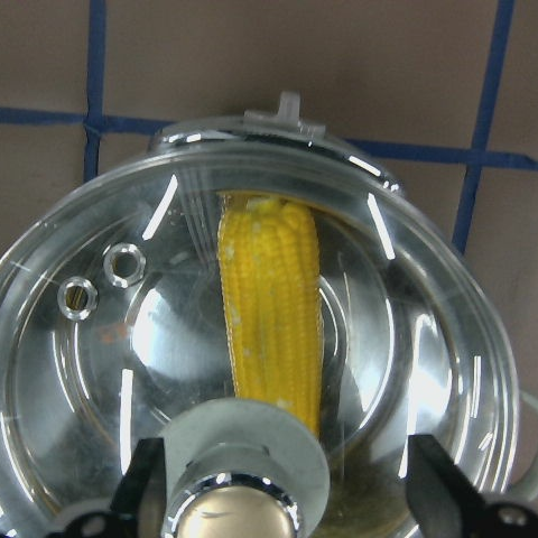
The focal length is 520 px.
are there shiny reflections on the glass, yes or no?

yes

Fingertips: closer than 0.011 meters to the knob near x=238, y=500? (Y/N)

N

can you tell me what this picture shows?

a gripper is over the knob of a clear lid on a shiny metal pot, with a yellow corn cob visible inside, on a brownish surface with blue lines.

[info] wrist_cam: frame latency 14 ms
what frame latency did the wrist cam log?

the log shows a frame latency of 14 ms.

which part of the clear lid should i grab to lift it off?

knob

